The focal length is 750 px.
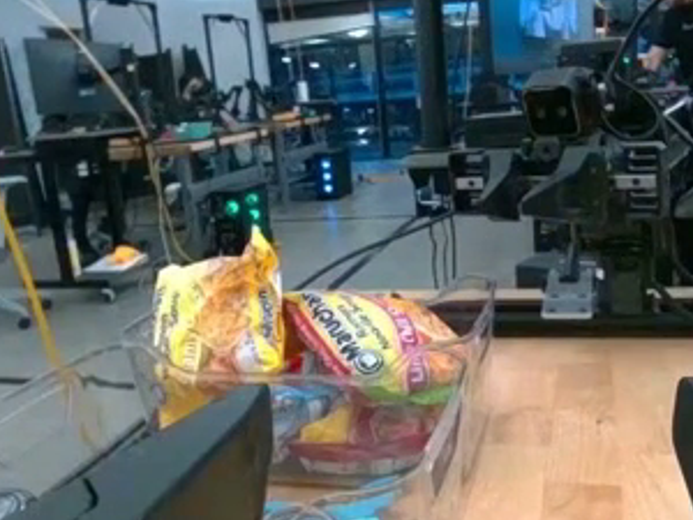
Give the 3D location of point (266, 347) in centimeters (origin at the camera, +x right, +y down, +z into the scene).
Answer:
(-5.2, 5.9, 50.6)

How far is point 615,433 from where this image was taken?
533 millimetres

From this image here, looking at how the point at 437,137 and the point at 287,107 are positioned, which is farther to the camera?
the point at 287,107

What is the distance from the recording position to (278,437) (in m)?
0.498

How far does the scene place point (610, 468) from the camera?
48.7 centimetres

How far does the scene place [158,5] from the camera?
18.340ft

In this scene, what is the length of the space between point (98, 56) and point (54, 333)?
6.017 ft

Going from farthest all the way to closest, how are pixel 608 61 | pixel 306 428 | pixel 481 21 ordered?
pixel 481 21 → pixel 608 61 → pixel 306 428

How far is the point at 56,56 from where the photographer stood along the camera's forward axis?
14.611 feet

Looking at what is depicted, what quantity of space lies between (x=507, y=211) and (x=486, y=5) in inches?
22.77

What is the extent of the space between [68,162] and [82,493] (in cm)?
458.4

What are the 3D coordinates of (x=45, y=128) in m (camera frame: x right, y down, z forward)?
(-1.695, -0.743, 4.360)

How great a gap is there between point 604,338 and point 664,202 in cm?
20.0

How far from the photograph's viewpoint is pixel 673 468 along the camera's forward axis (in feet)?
1.566

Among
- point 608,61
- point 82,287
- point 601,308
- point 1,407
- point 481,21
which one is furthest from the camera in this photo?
point 82,287

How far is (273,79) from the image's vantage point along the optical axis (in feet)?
18.259

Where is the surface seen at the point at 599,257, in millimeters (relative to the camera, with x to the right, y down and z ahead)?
(257, -2, 742)

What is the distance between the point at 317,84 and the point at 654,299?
16.445ft

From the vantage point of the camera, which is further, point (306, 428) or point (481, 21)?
point (481, 21)

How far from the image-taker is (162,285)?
57.8 centimetres

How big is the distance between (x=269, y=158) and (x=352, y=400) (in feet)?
17.286

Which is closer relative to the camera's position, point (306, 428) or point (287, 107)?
point (306, 428)

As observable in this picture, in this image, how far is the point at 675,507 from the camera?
0.434 meters
